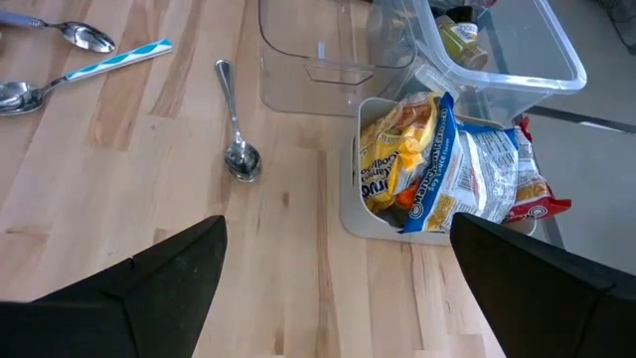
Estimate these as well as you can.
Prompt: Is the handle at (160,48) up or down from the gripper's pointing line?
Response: up

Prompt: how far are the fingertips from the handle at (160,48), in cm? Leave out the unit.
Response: 39.1

